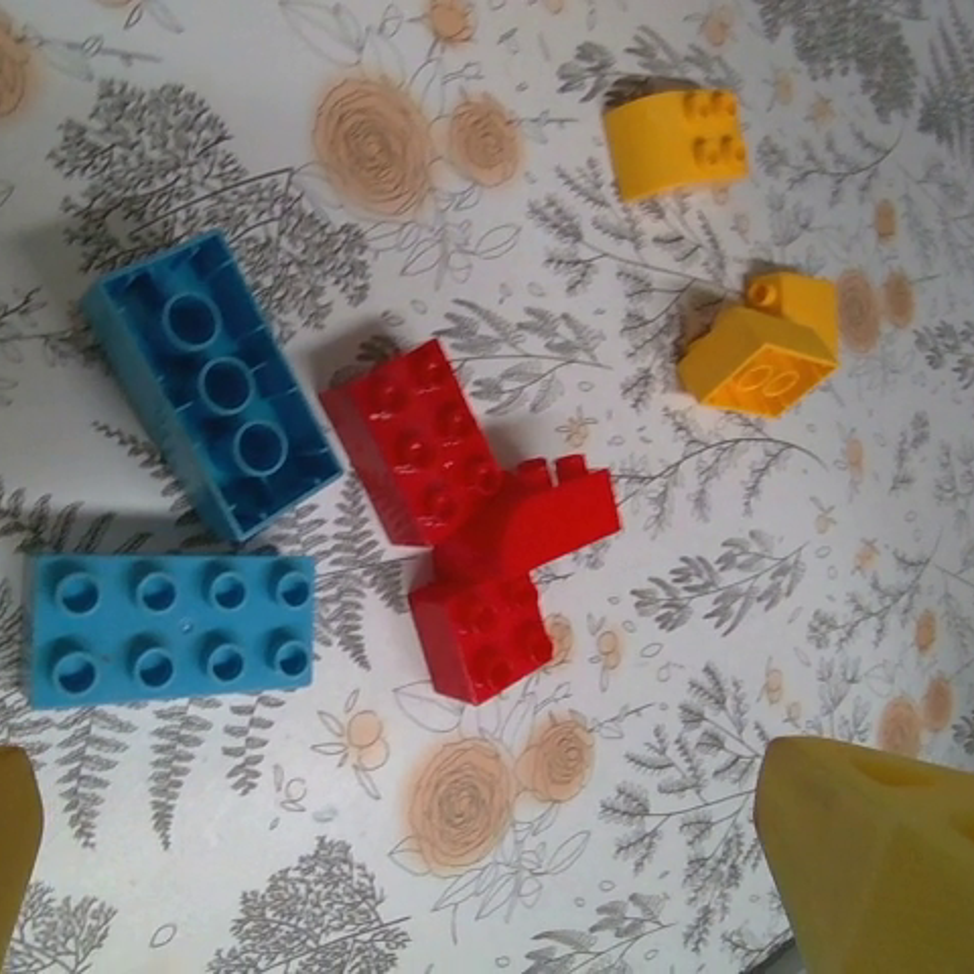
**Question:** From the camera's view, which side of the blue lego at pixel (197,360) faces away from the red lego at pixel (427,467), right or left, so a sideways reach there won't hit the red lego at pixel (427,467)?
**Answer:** left

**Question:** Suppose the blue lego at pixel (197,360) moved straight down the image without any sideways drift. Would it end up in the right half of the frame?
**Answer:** no

